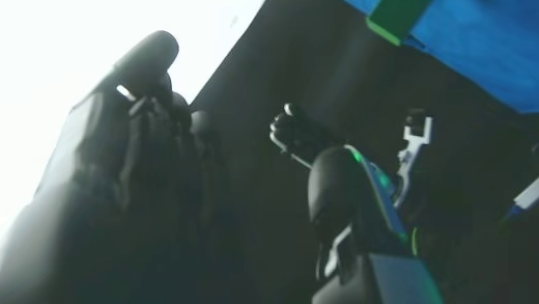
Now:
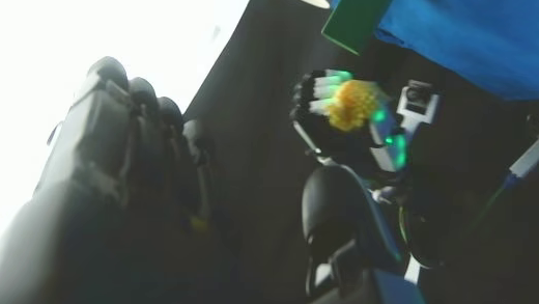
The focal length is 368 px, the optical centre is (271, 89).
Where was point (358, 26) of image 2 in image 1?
[403, 15]
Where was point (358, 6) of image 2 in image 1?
out of view
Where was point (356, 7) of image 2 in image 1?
out of view
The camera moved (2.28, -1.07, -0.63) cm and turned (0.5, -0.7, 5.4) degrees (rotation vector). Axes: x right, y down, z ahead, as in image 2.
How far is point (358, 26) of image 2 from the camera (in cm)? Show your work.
In image 1: (403, 15)
Lens distortion: small
Without the rotation = (403, 15) rotated by (-0.5, 0.7, -5.4) degrees = (400, 6)
Disparity in x = 400 − 358 = 42 px
Pixels from centre = 400 − 271 = 129 px
Depth = (focal length × move right − pixels from centre × move ahead) ÷ disparity = (368 × 2.28 − 129 × (-0.63)) ÷ 42 = (839.04 − (-81.27)) ÷ 42 = 920.31 ÷ 42 = 21.9 cm
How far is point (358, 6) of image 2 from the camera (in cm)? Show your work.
In image 1: out of view, so can't triangulate
Depth ≈ 20.9 cm
